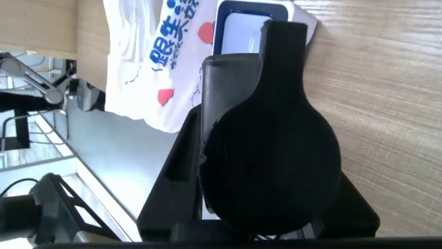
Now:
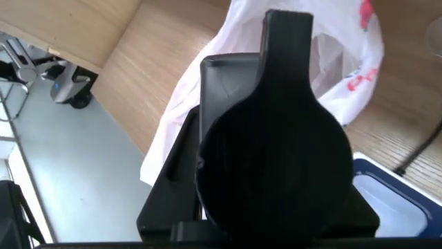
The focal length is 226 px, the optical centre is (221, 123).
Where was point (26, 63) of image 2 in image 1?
[48, 87]
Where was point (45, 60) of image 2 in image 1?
[62, 79]
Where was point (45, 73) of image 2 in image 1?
[68, 91]
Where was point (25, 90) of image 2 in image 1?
[64, 114]
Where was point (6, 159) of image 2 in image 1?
[76, 172]
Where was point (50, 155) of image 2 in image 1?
[103, 158]
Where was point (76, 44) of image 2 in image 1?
[44, 39]
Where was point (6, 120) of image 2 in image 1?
[62, 143]
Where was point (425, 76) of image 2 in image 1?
out of view
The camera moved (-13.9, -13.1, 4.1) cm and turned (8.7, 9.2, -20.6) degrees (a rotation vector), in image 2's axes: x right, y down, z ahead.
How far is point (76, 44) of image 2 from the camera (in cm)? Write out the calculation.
Match in image 1: (44, 39)
Lens distortion: small
With the camera's turn undone = (44, 39) rotated by (-8.7, -9.2, 20.6) degrees = (33, 1)
Disparity in x = 33 − 76 = -43 px
Pixels from centre = 33 − 221 = -188 px
Depth = (focal length × move right − pixels from centre × move ahead) / disparity = (226 × (-13.9) − (-188) × 4.1) / (-43) = (-3141.4 − (-770.8)) / (-43) = -2370.6 / (-43) = 55.1 cm
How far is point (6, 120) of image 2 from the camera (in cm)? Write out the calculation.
Match in image 1: (62, 143)
Lens distortion: small
With the camera's turn undone = (62, 143) rotated by (-8.7, -9.2, 20.6) degrees = (-3, 109)
Disparity in y = 109 − 120 = -11 px
Pixels from centre = 109 − 123 = -14 px
Depth = (focal length × move down − pixels from centre × move ahead) / disparity = (226 × (-13.1) − (-14) × 4.1) / (-11) = (-2960.6 − (-57.4)) / (-11) = -2903.2 / (-11) = 263.9 cm
